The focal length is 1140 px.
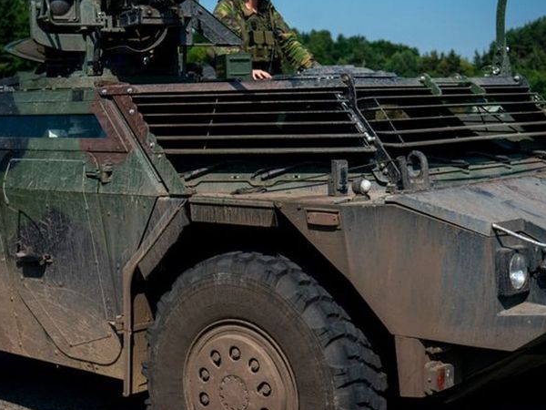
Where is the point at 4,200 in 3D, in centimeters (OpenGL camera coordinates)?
(-131, 2, -549)

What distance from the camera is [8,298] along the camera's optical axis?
5.59m

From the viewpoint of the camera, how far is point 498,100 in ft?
19.8

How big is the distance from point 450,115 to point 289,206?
1581mm

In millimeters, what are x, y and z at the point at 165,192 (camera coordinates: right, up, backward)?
(-455, 52, -4800)

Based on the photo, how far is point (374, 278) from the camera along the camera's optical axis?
167 inches

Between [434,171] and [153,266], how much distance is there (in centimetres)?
129

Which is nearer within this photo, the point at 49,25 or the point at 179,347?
the point at 179,347

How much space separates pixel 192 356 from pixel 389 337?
0.81 metres

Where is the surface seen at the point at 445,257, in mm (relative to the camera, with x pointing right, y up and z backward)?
(613, -186, -4102)

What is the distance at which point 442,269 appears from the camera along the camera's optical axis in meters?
4.11

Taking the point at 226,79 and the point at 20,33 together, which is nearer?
the point at 226,79

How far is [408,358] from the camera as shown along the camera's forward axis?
4277 millimetres

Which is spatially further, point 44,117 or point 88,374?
point 88,374

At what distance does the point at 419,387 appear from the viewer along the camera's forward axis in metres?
4.28

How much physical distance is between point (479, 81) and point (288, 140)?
1.58 m

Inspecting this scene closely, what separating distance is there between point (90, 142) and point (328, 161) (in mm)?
1077

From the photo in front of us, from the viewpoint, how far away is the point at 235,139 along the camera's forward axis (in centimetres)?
494

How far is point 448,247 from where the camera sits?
4.10 metres

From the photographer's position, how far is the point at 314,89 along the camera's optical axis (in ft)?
16.6

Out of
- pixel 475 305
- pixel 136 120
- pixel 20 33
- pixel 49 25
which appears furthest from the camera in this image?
pixel 20 33

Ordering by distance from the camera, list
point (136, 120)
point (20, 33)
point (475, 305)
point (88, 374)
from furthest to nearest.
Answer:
point (20, 33) → point (88, 374) → point (136, 120) → point (475, 305)

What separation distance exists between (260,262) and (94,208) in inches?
37.7
